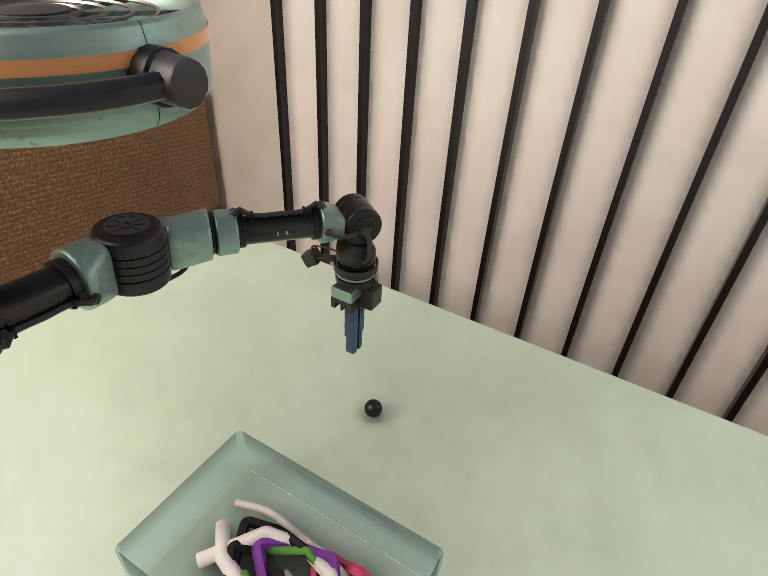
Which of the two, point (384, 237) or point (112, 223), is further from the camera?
point (384, 237)

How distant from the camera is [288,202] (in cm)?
203.5

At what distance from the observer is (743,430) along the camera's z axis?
3.447 feet

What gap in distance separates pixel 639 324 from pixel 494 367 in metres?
0.615

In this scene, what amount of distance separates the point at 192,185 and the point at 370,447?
166.2 centimetres

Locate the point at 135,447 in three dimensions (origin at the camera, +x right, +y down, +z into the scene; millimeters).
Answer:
(-445, 286, 950)

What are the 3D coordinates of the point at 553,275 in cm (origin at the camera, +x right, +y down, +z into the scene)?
(52.1, -3.8, 162.9)

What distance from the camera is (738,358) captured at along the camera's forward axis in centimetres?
145.8

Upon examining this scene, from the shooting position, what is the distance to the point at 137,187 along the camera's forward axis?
6.611ft

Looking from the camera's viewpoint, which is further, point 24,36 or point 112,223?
point 112,223

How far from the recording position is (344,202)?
2.496 ft

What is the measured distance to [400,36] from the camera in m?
1.510

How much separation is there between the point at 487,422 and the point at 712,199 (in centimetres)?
81.5

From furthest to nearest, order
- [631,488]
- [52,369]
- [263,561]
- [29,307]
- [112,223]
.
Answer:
[52,369] → [631,488] → [263,561] → [112,223] → [29,307]

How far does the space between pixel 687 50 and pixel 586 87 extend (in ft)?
0.725

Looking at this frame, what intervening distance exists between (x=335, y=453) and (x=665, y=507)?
0.576 meters

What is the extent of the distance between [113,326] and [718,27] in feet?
4.862

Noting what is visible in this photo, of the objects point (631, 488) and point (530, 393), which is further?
point (530, 393)

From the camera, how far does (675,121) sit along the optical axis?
1260mm

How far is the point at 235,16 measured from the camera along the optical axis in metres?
1.928

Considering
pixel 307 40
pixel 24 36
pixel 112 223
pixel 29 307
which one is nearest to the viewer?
pixel 24 36

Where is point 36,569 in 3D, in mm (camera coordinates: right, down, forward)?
(-507, 410, 773)

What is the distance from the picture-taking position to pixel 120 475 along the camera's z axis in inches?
35.55
